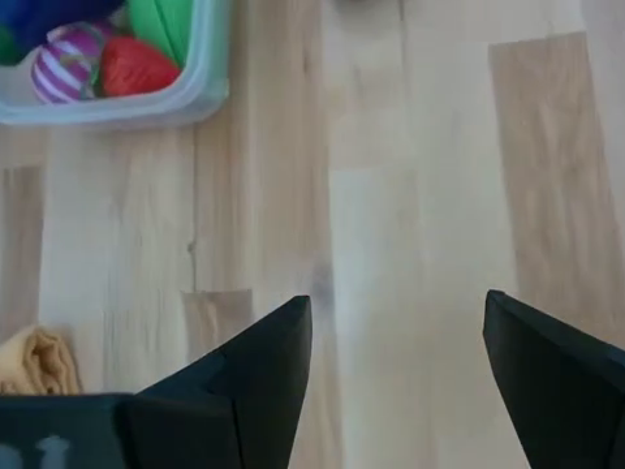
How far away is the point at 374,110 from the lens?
222 mm

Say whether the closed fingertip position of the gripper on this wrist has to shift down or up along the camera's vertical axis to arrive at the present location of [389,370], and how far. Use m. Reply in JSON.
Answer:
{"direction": "down", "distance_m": 0.045}

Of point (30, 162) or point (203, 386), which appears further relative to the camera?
point (30, 162)

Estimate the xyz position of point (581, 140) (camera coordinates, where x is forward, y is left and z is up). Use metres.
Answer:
(0.190, -0.129, 0.046)

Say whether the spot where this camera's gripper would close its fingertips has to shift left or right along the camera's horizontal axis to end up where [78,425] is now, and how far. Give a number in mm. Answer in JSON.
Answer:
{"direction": "left", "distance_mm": 41}

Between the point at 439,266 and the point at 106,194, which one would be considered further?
the point at 106,194

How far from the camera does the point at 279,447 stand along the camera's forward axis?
3.18 inches

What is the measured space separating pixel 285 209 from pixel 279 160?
27 mm

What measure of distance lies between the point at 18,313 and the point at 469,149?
10.65 inches

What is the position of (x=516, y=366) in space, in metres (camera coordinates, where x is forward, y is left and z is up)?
(0.083, -0.042, -0.027)

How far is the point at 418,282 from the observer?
0.202 metres

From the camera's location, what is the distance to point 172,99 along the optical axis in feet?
0.637

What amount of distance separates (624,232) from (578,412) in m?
0.157

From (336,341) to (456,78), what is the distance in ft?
0.484

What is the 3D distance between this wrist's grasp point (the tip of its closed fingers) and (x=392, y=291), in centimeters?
9.9

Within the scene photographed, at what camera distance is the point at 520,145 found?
0.650 feet

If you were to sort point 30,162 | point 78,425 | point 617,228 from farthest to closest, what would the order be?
point 30,162
point 617,228
point 78,425

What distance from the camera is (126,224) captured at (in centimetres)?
25.2

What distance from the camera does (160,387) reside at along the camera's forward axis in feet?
0.212

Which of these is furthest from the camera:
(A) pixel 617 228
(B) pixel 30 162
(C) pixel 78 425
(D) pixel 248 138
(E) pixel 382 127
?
(B) pixel 30 162

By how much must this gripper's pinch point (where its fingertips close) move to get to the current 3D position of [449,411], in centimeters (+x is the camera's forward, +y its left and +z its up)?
(8.1, -4.2, -6.2)

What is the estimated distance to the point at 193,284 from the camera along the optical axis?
23.5 centimetres

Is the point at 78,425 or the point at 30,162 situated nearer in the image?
the point at 78,425

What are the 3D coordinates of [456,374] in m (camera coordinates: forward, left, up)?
(0.190, -0.067, -0.065)

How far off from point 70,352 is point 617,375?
266 millimetres

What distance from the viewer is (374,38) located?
228 millimetres

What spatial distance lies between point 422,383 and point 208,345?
111 mm
